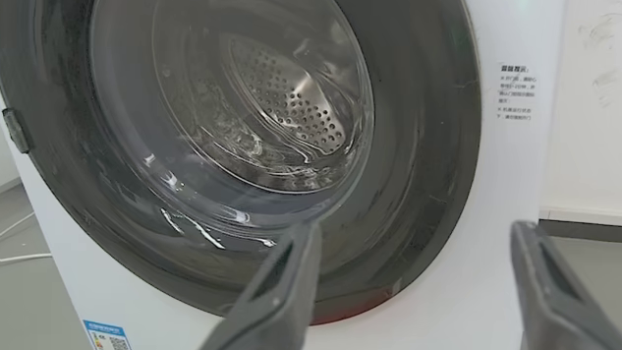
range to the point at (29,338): 99 cm
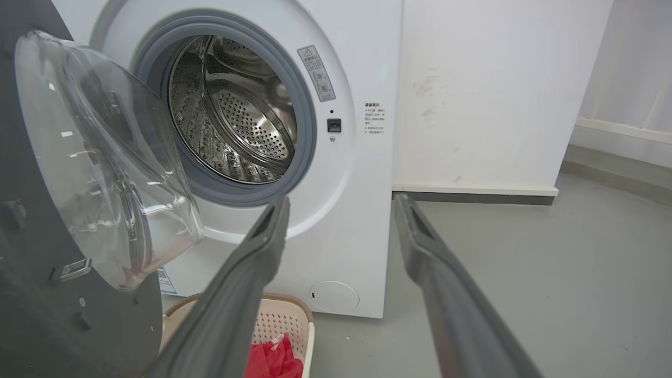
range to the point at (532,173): 102 cm
